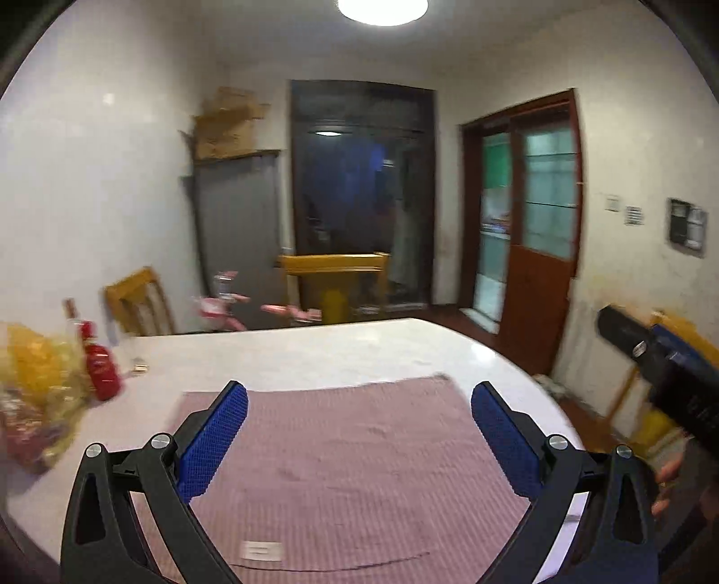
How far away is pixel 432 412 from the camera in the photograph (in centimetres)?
49.4

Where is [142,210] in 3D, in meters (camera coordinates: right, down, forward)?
(-1.102, -0.479, 1.031)

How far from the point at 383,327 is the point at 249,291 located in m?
1.374

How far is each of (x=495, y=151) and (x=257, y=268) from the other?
263.0cm

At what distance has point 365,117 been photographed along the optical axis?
240.7 centimetres

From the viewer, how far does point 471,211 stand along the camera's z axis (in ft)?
9.123

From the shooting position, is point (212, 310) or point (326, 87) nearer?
point (212, 310)

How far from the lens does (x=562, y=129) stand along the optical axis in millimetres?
1343

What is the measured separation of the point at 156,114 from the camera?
3.125 feet

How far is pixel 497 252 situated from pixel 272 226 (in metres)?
2.310

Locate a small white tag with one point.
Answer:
(262,550)

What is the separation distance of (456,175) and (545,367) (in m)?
2.131

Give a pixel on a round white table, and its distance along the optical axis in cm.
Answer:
(360, 351), 73.4 cm

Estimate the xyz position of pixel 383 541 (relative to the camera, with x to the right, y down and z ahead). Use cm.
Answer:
(3.2, 29.8, 25.2)

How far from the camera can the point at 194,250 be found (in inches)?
70.09

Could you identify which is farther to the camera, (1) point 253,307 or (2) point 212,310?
(1) point 253,307

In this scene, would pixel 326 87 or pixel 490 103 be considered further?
pixel 326 87

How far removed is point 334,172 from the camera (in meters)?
2.578

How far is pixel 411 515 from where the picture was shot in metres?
0.288
